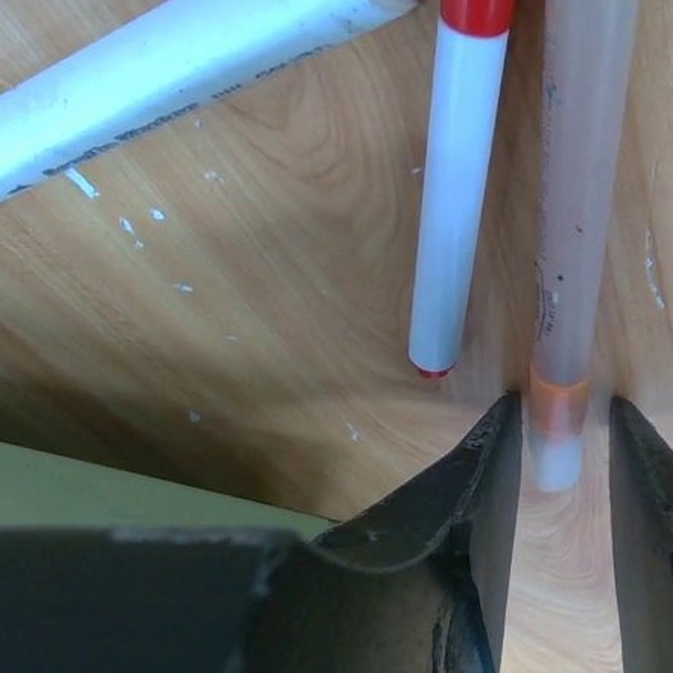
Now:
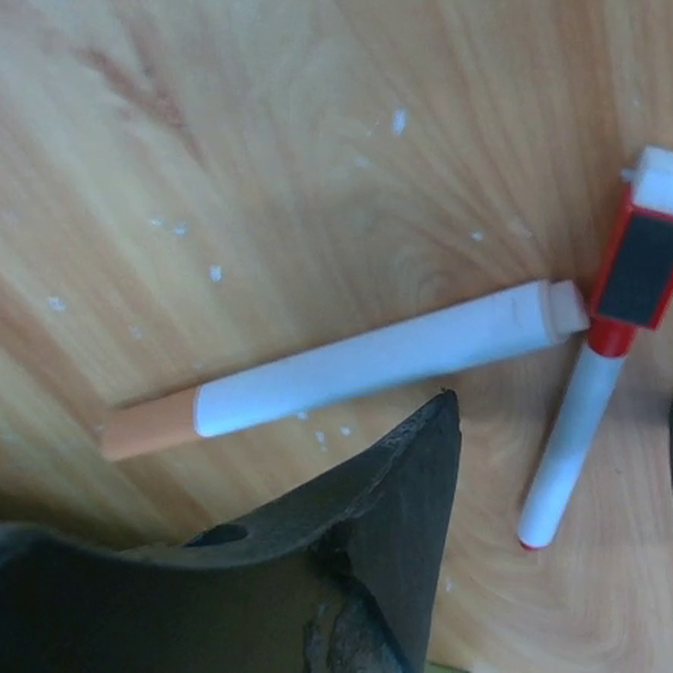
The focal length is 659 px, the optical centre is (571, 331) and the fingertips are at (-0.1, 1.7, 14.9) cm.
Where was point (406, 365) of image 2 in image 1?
[178, 70]
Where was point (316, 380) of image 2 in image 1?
[59, 109]
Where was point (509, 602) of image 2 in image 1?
[427, 451]
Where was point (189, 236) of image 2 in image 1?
out of view
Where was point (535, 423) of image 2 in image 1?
[407, 186]
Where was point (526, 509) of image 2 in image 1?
[415, 318]
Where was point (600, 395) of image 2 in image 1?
[478, 111]
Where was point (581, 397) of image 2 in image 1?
[447, 117]
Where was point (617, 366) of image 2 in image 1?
[494, 56]
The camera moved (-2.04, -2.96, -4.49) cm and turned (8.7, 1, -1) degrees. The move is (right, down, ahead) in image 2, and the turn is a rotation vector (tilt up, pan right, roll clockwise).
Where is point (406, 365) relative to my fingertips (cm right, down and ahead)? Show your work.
Match in image 1: (178, 70)
Lens distortion: small
Without the rotation = (178, 70) rotated by (-8.7, -1, 1) degrees = (185, 171)
Disparity in x = 185 - 406 = -221 px
Pixels from centre = 185 - 571 = -386 px
Depth = (focal length * move right - pixels from centre * move ahead) / disparity = (659 * (-2.04) - (-386) * (-4.49)) / (-221) = (-1344.36 - 1733.14) / (-221) = -3077.5 / (-221) = 13.9 cm
Right of the camera = (x - centre x) * depth / focal length = (406 - 571) * 13.9 / 659 = -3.5 cm
Down from the camera = (y - centre y) * depth / focal length = (365 - 331) * 13.9 / 659 = 0.7 cm
From the fingertips = (right, down, depth) - fingertips = (-3.5, 0.7, 13.9) - (-0.1, 1.7, 14.9) = (-3.4, -1.0, -1.0) cm
If I closed now, would that point be between the fingertips? maybe
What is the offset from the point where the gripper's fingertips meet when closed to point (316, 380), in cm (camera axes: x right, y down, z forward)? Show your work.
Match in image 1: (59, 109)
Lens distortion: small
Without the rotation = (59, 109) rotated by (-8.7, -1, 1) degrees = (64, 205)
Disparity in x = 64 - 316 = -252 px
Pixels from centre = 64 - 571 = -507 px
Depth = (focal length * move right - pixels from centre * move ahead) / disparity = (659 * (-2.04) - (-507) * (-4.49)) / (-252) = (-1344.36 - 2276.43) / (-252) = -3620.79 / (-252) = 14.4 cm
Right of the camera = (x - centre x) * depth / focal length = (316 - 571) * 14.4 / 659 = -5.6 cm
Down from the camera = (y - centre y) * depth / focal length = (380 - 331) * 14.4 / 659 = 1.1 cm
From the fingertips = (right, down, depth) - fingertips = (-5.6, 1.1, 14.4) - (-0.1, 1.7, 14.9) = (-5.5, -0.6, -0.5) cm
If I closed now, would that point be between the fingertips? no
